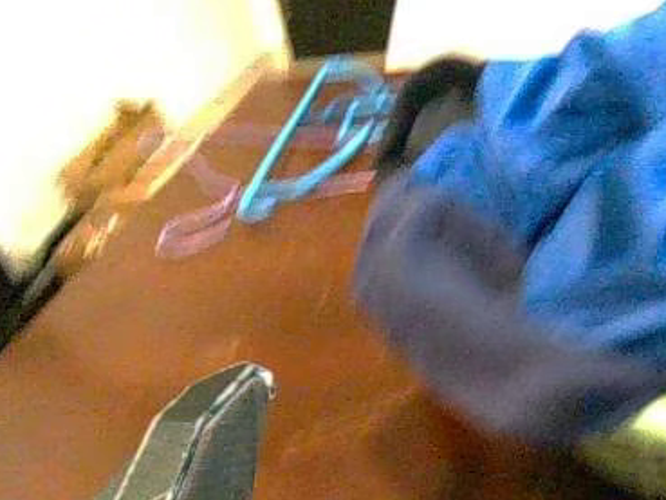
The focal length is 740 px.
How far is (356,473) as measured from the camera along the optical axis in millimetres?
327

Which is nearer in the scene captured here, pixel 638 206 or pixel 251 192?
pixel 638 206

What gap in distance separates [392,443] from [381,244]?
5.81 inches

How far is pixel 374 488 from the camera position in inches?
12.46

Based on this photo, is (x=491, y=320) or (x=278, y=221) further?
(x=278, y=221)

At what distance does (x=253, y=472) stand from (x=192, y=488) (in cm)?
2.5

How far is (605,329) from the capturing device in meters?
0.17

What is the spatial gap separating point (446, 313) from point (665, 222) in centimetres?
6.0

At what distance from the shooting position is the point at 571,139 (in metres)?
0.20

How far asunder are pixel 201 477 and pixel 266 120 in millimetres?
709

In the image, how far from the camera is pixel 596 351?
163mm

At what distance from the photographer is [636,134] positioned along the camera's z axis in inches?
7.73

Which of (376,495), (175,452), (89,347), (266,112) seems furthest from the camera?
(266,112)

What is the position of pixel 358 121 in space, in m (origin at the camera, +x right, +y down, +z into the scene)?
(0.025, -0.118, 0.692)

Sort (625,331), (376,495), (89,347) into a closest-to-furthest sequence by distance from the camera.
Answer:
(625,331)
(376,495)
(89,347)

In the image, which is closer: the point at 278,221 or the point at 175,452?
the point at 175,452

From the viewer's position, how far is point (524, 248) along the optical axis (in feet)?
0.70

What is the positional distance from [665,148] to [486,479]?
0.567 ft

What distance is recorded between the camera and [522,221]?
0.21m

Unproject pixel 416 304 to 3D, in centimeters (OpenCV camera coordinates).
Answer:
(2.3, 1.5, 20.1)

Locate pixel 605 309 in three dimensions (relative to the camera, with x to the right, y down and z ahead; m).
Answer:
(0.067, 0.014, 0.174)

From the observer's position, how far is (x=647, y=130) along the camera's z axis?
0.20m

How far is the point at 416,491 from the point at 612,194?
174 millimetres
